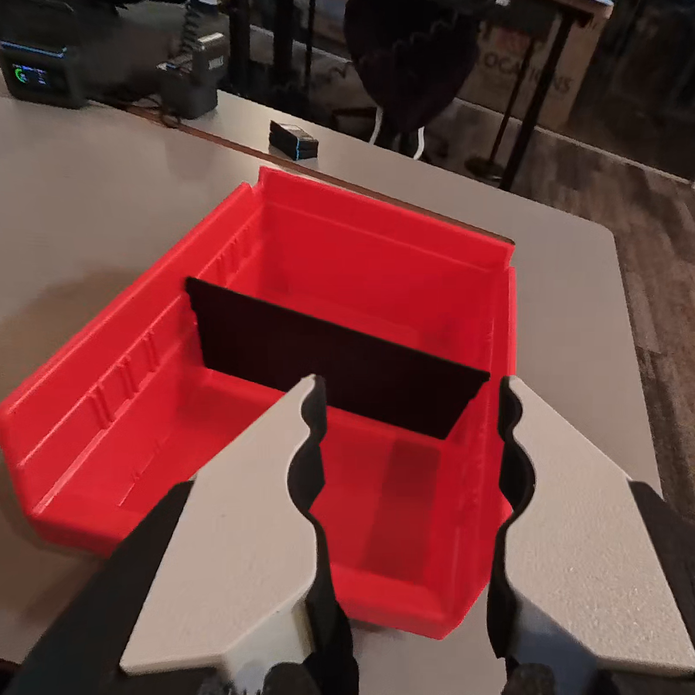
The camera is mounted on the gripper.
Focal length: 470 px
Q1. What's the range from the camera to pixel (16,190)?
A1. Approximately 52.2 centimeters.

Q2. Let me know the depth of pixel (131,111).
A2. Approximately 70.7 centimeters.

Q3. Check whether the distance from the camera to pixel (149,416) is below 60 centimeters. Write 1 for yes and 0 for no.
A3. 1

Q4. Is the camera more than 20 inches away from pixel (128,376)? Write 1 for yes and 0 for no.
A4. 0

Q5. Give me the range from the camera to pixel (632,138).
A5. Approximately 350.2 centimeters.

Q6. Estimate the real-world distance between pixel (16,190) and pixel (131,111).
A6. Approximately 24.3 centimeters.

